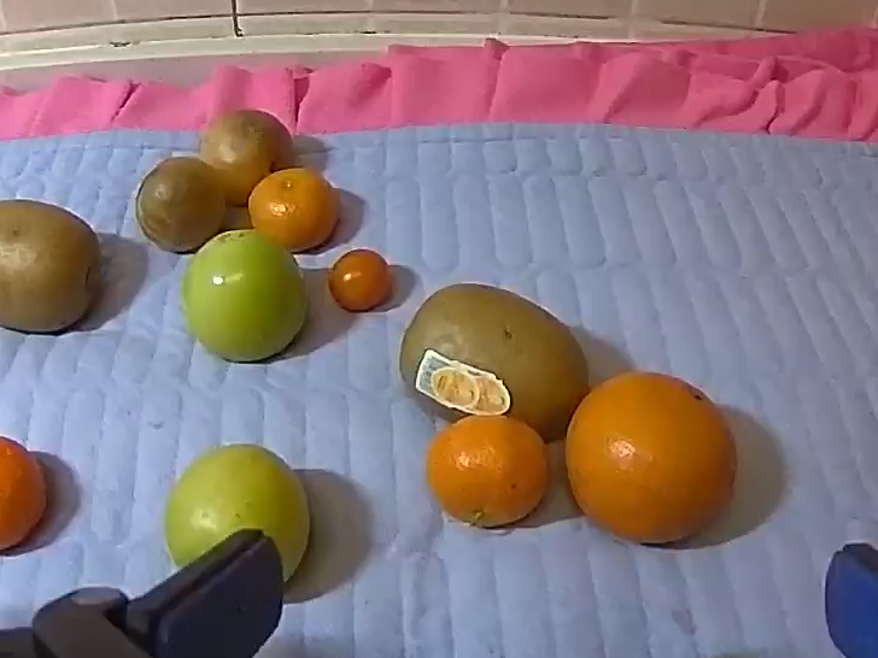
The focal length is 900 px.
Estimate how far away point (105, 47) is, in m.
0.462
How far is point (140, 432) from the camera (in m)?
0.310
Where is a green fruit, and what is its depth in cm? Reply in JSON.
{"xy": [241, 292], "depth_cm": 32.3}
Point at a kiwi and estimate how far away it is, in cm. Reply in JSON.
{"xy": [27, 259], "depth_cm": 31.7}
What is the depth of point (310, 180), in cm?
38.1
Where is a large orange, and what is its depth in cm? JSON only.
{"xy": [650, 450], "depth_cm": 28.6}
